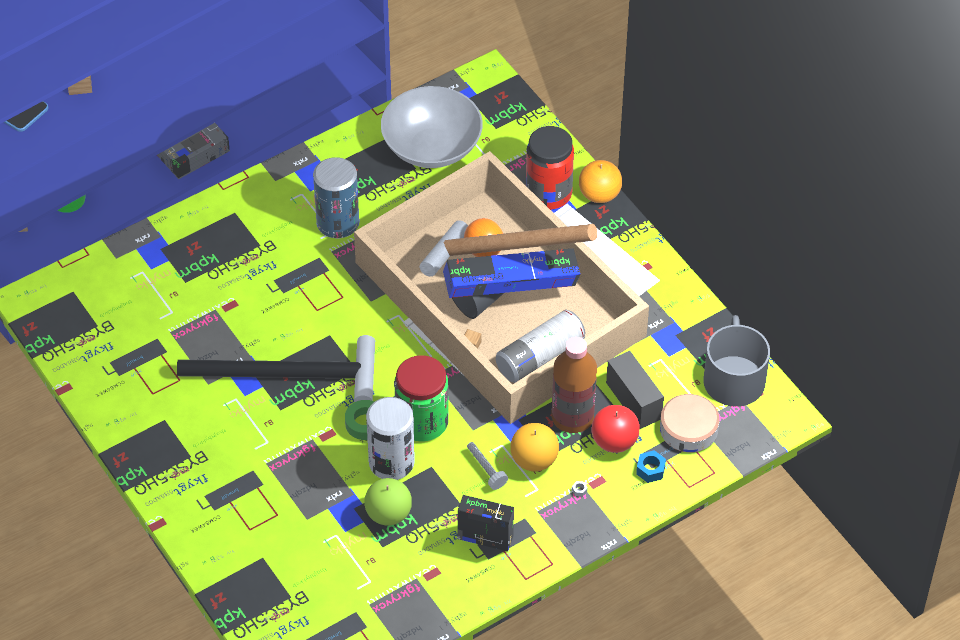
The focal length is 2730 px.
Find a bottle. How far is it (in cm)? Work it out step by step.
Location: (574, 387)
Edges: (553, 384), (595, 385)
Size in the image = sqrt((595 - 553)^2 + (385 - 384)^2) = 42 px
Physical size: about 6.0 cm
Distance = focal length * physical size / size in the image = 2730 * 6.0 / 42 = 390.0 cm
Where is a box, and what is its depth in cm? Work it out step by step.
Location: (485, 523)
Edges: (458, 516), (513, 529)
Size in the image = sqrt((513 - 458)^2 + (529 - 516)^2) = 57 px
Physical size: about 8.0 cm
Distance = focal length * physical size / size in the image = 2730 * 8.0 / 57 = 383.2 cm
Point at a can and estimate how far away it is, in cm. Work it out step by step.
Location: (689, 423)
Edges: (660, 423), (718, 423)
Size in the image = 718 - 660 = 58 px
Physical size: about 8.4 cm
Distance = focal length * physical size / size in the image = 2730 * 8.4 / 58 = 395.4 cm
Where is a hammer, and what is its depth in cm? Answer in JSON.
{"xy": [294, 368], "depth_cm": 401.8}
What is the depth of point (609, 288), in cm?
407.6
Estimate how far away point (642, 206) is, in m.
4.906
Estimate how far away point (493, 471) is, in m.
3.914
